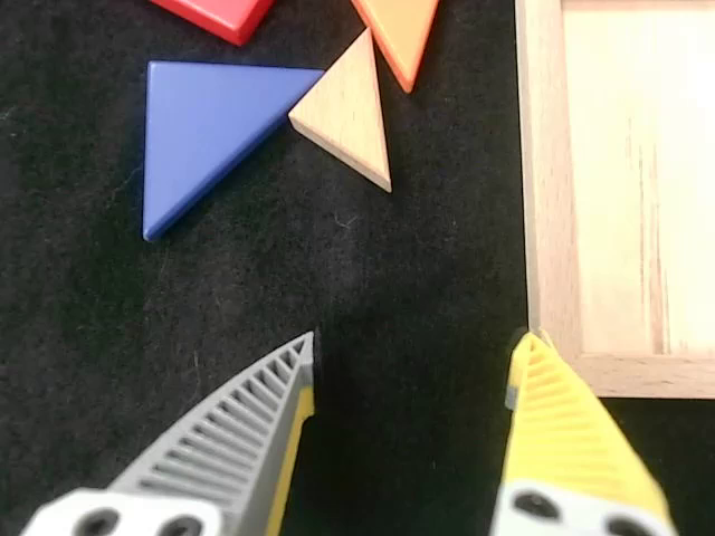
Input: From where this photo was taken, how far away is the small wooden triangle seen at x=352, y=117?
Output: 0.137 metres
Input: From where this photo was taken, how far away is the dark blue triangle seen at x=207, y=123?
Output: 0.133 metres
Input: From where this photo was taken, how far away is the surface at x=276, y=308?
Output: 0.134 metres
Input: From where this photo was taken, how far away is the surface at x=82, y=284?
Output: 0.135 metres
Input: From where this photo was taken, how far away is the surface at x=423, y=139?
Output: 0.140 metres
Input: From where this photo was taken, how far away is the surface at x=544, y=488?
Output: 0.075 metres
